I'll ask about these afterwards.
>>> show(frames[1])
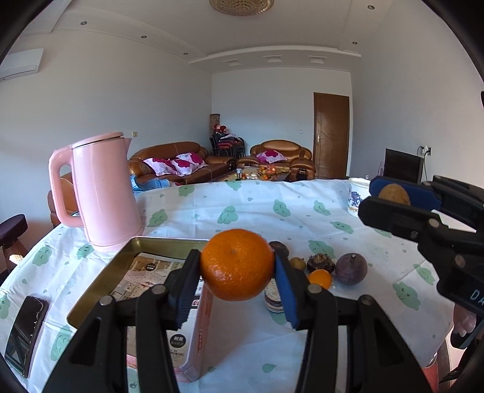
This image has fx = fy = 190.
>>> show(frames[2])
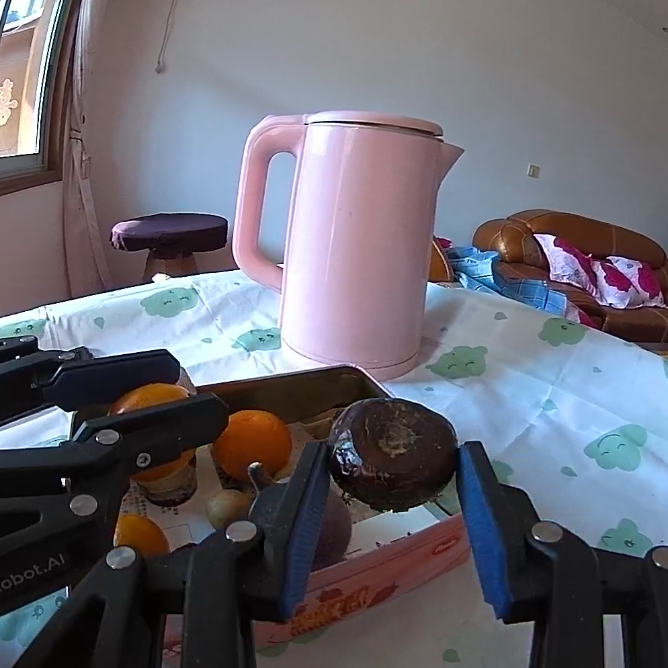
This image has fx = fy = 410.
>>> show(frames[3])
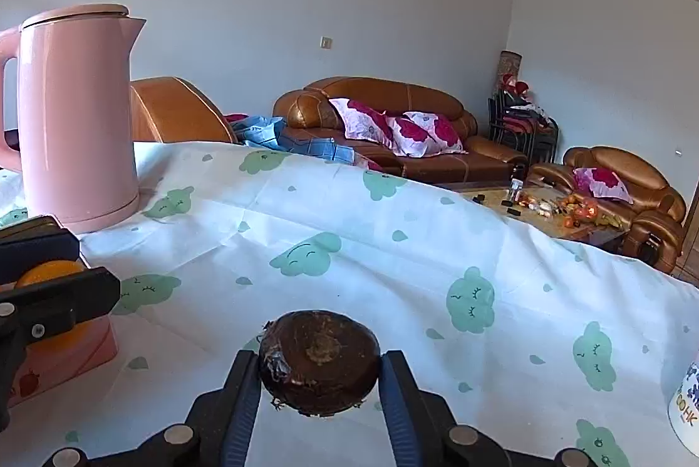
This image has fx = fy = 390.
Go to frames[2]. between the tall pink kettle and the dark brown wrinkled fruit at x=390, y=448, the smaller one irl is the dark brown wrinkled fruit.
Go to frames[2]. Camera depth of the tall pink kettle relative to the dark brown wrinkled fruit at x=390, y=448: farther.
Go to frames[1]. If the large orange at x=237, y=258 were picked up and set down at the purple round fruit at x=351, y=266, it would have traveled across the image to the right.
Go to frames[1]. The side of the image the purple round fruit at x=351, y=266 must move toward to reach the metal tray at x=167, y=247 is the left.
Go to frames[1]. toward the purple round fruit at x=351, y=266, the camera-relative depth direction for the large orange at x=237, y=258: farther
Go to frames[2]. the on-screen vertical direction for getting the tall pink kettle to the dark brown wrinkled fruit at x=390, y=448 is down
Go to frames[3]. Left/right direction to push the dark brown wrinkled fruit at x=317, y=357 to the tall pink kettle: left.
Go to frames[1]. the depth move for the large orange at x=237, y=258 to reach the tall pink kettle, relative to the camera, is farther
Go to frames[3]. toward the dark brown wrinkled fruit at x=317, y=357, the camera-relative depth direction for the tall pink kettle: closer
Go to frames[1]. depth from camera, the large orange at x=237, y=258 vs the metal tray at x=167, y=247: closer
